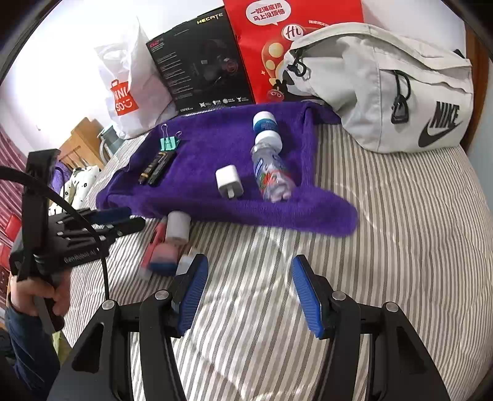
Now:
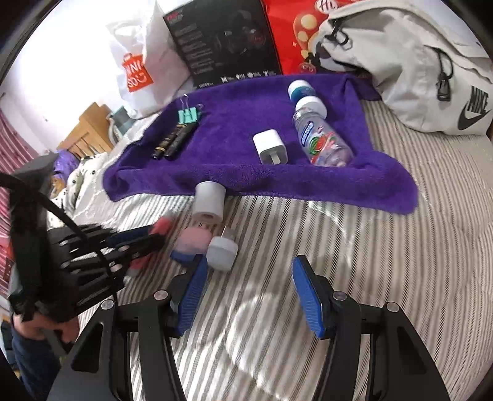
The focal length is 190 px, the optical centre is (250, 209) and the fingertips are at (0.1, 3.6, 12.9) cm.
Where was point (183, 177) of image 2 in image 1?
[160, 205]
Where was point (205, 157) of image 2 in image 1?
[180, 187]
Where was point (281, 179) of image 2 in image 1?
[234, 210]
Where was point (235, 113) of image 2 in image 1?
[208, 142]
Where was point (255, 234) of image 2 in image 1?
[214, 253]
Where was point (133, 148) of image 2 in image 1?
[121, 174]
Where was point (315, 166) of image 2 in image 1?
[260, 200]
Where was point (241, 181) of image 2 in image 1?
[203, 211]
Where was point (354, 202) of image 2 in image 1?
[293, 228]
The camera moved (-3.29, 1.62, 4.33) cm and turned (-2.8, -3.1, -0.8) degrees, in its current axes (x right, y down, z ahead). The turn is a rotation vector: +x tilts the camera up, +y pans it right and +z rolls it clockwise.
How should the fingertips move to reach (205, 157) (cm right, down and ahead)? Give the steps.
Same point in image 1: (180, 187)
Lens distortion: small
Corrected for the turn = (180, 187) rotated by (2.8, 3.1, 0.8) degrees = (191, 177)
Parallax in y = 177 − 157 = 20 px
Pixels from centre = 177 − 209 = -32 px
Depth = (focal length × move down − pixels from centre × move ahead) / parallax = (190 × 1.62 − (-32) × 4.33) / 20 = (307.8 − (-138.56)) / 20 = 446.36 / 20 = 22.3 cm
Right of the camera ≈ -5.5 cm
Down from the camera ≈ -6.4 cm
From the fingertips = (right, down, depth) − fingertips = (-5.5, -6.4, 22.3) − (0.1, 3.6, 12.9) = (-5.6, -10.0, 9.4) cm
If I closed now, would that point be between the fingertips? no
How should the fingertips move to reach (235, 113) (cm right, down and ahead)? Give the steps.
Same point in image 1: (208, 142)
Lens distortion: too large to triangulate
Estimated depth ≈ 26.8 cm
Right of the camera ≈ -2.4 cm
Down from the camera ≈ -15.0 cm
From the fingertips = (right, down, depth) − fingertips = (-2.4, -15.0, 26.8) − (0.1, 3.6, 12.9) = (-2.5, -18.6, 13.9) cm
If I closed now, would that point be between the fingertips? no
